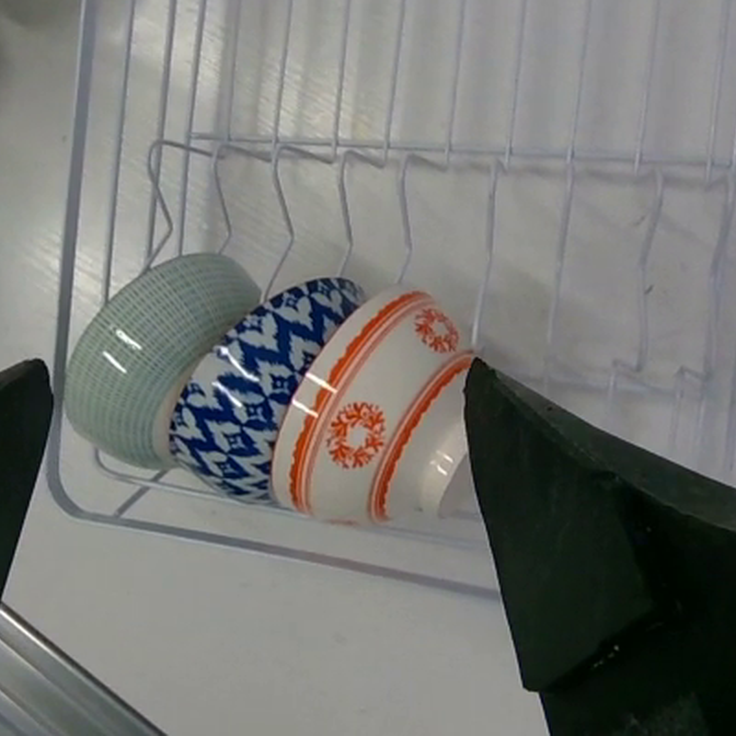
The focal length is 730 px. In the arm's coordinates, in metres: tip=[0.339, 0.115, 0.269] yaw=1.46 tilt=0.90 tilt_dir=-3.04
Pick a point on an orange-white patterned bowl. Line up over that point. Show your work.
Orange-white patterned bowl: at (372, 449)
Spot straight below the gripper: (361, 338)
Offset right in the picture ≈ 0.006 m
Offset up in the picture ≈ -0.042 m
Picture right, in the arm's axes = (cos(yaw), sin(yaw)) = (cos(1.46), sin(1.46)) = (0.111, 0.994)
Picture up, in the arm's axes = (-sin(yaw), cos(yaw)) = (-0.994, 0.111)
Move = offset right × picture right + offset up × picture up = 0.006 × (0.111, 0.994) + (-0.042) × (-0.994, 0.111) = (0.042, 0.001) m
Goal = tip + move = (0.339, 0.115) + (0.042, 0.001) = (0.381, 0.116) m
Distance to move = √(0.042² + 0.001²) = 0.042 m
Lined up before the move (within 0.02 m)? 0.042 ≥ 0.02, so no
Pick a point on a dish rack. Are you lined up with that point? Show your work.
Dish rack: at (532, 87)
Spot straight below the gripper: (361, 338)
Offset right in the picture ≈ 0.071 m
Offset up in the picture ≈ 0.125 m
Picture right, in the arm's axes = (cos(yaw), sin(yaw)) = (cos(1.46), sin(1.46)) = (0.111, 0.994)
Picture up, in the arm's axes = (-sin(yaw), cos(yaw)) = (-0.994, 0.111)
Move = offset right × picture right + offset up × picture up = 0.071 × (0.111, 0.994) + 0.125 × (-0.994, 0.111) = (-0.116, 0.084) m
Goal = tip + move = (0.339, 0.115) + (-0.116, 0.084) = (0.223, 0.199) m
Distance to move = √((-0.116)² + 0.084²) = 0.143 m
Lined up (within 0.02 m)? 0.143 ≥ 0.02, so no
